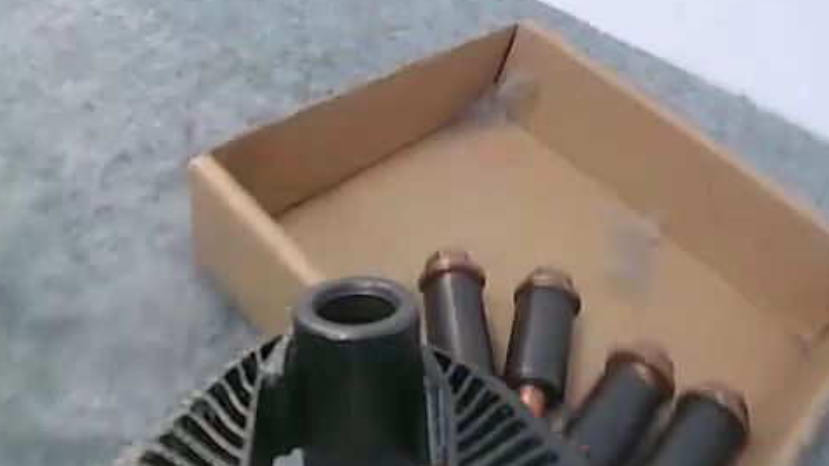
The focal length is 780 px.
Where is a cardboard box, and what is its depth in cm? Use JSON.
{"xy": [502, 148], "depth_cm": 30.9}
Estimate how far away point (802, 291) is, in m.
0.265
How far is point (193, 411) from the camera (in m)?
0.103
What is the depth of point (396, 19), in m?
0.369
